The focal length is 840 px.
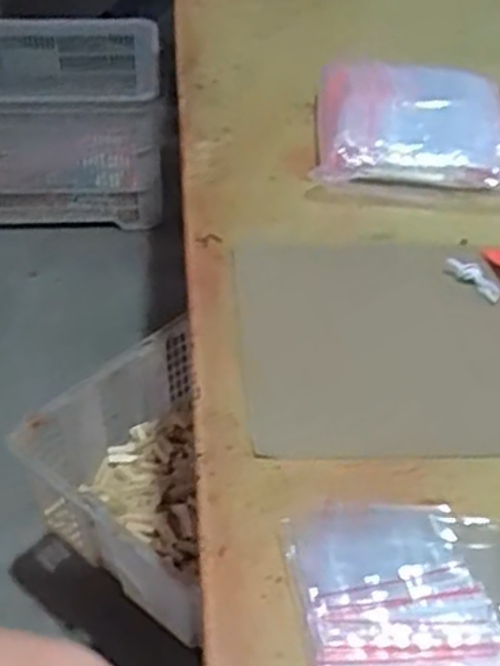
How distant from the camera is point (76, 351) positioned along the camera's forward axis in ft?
6.240

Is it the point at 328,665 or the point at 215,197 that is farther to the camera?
the point at 215,197

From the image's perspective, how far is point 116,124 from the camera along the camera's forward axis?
80.09 inches

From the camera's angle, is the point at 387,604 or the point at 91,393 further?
the point at 91,393

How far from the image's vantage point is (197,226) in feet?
2.131

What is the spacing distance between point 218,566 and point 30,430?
665mm

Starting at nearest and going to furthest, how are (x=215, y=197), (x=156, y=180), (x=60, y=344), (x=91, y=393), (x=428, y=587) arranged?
1. (x=428, y=587)
2. (x=215, y=197)
3. (x=91, y=393)
4. (x=60, y=344)
5. (x=156, y=180)

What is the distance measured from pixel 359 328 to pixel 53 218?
164.1 cm

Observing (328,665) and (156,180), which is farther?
(156,180)

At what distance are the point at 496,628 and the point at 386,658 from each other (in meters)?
0.056

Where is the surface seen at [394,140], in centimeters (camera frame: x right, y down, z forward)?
(11.9, -15.7, 70.8)

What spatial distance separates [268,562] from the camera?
41.6 cm

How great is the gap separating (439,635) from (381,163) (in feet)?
1.380

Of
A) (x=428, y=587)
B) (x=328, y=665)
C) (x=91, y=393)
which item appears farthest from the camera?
(x=91, y=393)

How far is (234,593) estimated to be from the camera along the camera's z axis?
1.316ft

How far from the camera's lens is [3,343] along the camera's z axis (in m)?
1.912

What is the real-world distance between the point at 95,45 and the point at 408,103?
1827 millimetres

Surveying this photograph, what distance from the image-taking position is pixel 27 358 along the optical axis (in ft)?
6.233

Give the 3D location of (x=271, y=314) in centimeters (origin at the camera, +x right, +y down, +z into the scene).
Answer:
(1.4, -1.2, 57.1)

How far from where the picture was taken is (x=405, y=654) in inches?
14.73

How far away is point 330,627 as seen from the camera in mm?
383

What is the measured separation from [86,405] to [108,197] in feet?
3.661

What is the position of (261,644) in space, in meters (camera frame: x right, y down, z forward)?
(0.005, 0.144, 0.378)
